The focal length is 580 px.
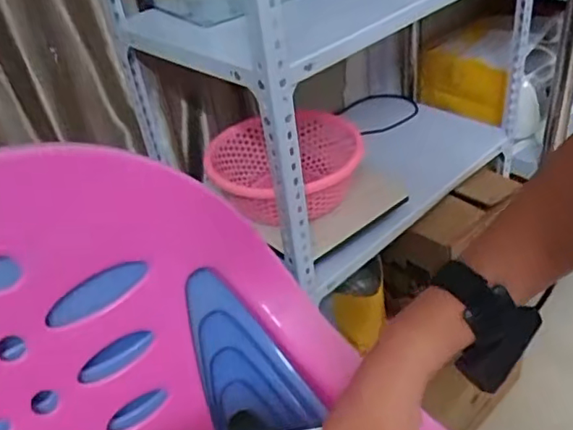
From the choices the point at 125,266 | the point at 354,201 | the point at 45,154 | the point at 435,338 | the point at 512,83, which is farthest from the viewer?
the point at 512,83

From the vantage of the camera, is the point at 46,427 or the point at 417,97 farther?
the point at 417,97

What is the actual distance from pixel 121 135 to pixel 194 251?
603 millimetres

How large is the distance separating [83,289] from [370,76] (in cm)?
107.8

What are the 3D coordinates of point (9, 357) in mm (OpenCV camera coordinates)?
(-281, 145, 588)

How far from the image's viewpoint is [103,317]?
62.6 cm

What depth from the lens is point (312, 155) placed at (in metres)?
1.180

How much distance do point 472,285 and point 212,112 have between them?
0.911m

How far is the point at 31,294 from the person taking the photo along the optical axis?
58.4cm

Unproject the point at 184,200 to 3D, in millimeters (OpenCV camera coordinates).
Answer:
(-111, -16, 635)

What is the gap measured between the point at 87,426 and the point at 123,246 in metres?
0.209

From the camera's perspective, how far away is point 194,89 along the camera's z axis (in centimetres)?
115.9

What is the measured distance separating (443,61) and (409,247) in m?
0.575

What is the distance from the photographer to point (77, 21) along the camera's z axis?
3.297ft

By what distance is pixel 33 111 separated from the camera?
3.484ft

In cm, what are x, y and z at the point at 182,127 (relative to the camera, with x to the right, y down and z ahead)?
(-21.2, -17.7, 118.8)

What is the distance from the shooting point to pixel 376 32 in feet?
2.801

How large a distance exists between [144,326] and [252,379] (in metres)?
0.195

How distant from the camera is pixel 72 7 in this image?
992 millimetres

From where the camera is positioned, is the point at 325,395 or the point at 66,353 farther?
the point at 325,395

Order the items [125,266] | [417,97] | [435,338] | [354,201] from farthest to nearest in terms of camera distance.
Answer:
[417,97]
[354,201]
[125,266]
[435,338]

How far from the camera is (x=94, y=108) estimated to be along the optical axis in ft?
3.629

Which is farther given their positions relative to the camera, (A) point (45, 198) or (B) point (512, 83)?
(B) point (512, 83)
